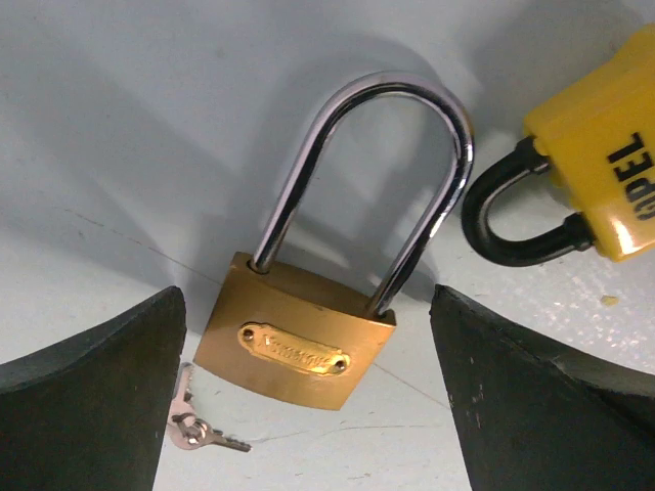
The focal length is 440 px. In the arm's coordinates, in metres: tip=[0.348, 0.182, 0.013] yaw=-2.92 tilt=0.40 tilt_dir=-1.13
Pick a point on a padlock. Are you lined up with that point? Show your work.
Padlock: pixel (296, 335)
Going straight down, the gripper lands at: (309, 297)
Gap right in the image ≈ -0.003 m
Gap up in the image ≈ -0.006 m
Image right, in the arm's axes = (cos(yaw), sin(yaw)) = (cos(-2.92), sin(-2.92)) = (-0.976, -0.220)
Image up, in the arm's axes = (-sin(yaw), cos(yaw)) = (0.220, -0.976)
Move = gap right × image right + gap up × image up = -0.003 × (-0.976, -0.220) + (-0.006) × (0.220, -0.976) = (0.002, 0.007) m
New position = tip + move = (0.348, 0.182) + (0.002, 0.007) = (0.350, 0.189) m
Distance to move = √(0.002² + 0.007²) = 0.007 m
Lined up (within 0.02 m)? 0.007 < 0.02, so yes
